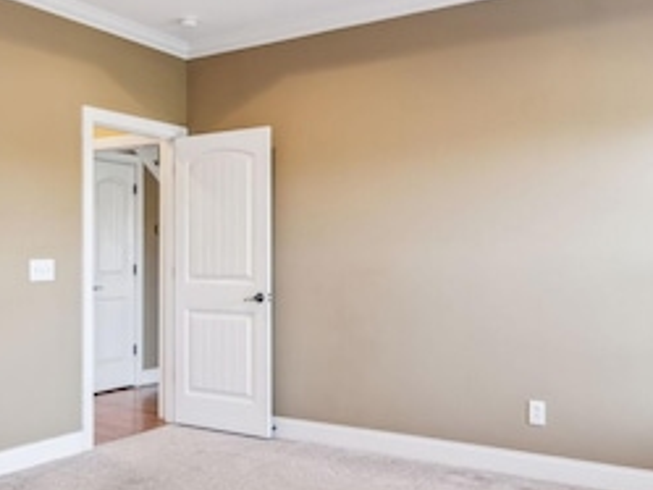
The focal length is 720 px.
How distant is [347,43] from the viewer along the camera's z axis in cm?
474

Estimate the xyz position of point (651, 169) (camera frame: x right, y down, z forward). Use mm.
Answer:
(1634, -384, 3851)

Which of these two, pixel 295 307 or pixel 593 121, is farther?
pixel 295 307

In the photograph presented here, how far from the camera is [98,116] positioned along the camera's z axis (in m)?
4.59

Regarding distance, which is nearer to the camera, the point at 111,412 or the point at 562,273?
the point at 562,273

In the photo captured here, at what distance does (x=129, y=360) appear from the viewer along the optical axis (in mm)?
6846

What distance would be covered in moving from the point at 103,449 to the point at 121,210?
2.93m

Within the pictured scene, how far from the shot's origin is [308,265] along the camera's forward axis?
4852 mm

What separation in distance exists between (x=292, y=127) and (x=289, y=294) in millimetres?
1142

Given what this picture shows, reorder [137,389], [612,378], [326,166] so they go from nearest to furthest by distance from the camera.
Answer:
[612,378]
[326,166]
[137,389]

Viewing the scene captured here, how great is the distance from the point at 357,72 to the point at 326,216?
37.4 inches

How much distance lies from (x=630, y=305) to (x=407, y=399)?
138 centimetres

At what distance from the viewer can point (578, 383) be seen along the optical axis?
400cm

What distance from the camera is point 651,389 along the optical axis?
383 centimetres

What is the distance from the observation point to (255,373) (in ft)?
16.0

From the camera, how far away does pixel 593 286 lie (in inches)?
157

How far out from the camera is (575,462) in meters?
3.98

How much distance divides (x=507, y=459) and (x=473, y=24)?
2.51m

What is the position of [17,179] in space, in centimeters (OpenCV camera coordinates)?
(-182, -38, 407)

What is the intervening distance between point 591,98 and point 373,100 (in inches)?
50.6

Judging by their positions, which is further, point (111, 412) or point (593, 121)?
point (111, 412)

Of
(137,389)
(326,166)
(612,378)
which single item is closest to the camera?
(612,378)

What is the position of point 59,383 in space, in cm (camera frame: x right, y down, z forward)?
(-166, 86, 428)
